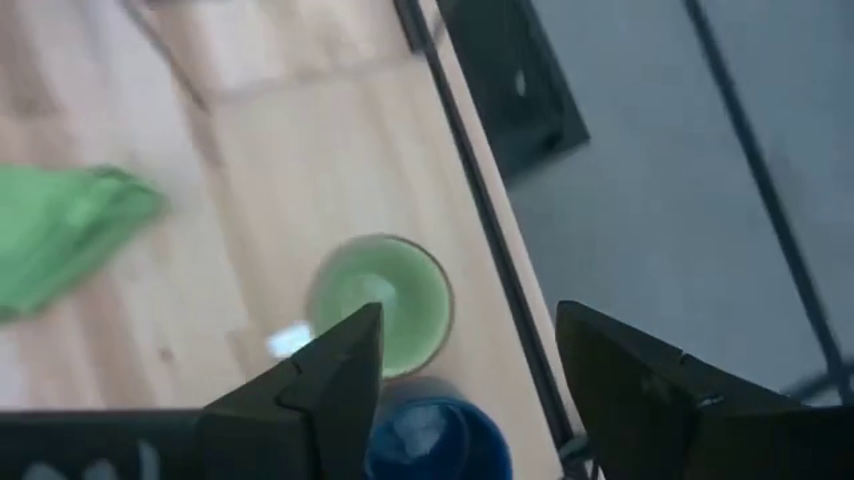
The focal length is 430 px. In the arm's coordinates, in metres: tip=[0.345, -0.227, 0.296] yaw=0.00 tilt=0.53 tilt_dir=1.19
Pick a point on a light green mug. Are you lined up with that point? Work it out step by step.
Light green mug: at (380, 268)
Spot straight below the gripper: (371, 302)
Offset right in the image: about -0.005 m (as if seen from straight overhead; perspective puts the point's pixel right of the landing spot)
Offset up in the image: about 0.023 m
Image right, in the arm's axes = (cos(yaw), sin(yaw)) = (cos(0.00), sin(0.00)) = (1.000, 0.000)
Image up, in the arm's axes = (-sin(yaw), cos(yaw)) = (0.000, 1.000)
Move = offset right * image right + offset up * image up = -0.005 * (1.000, 0.000) + 0.023 * (0.000, 1.000) = (-0.005, 0.023) m
Target = tip + move = (0.345, -0.227) + (-0.005, 0.023) = (0.340, -0.204) m
Distance to move = sqrt((-0.005)^2 + 0.023^2) = 0.024 m
Lined up (within 0.02 m)? 0.024 >= 0.02, so no
